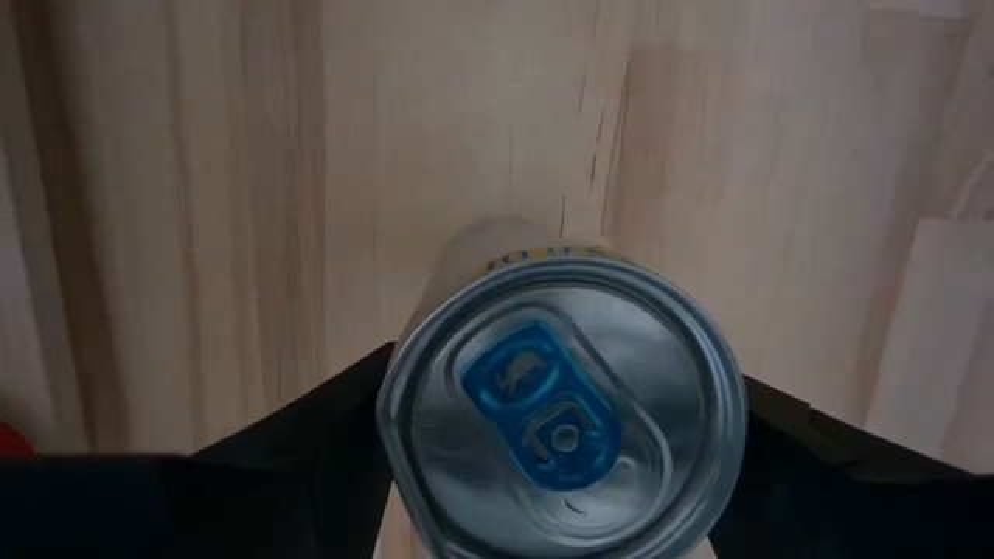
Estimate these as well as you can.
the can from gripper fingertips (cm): 3
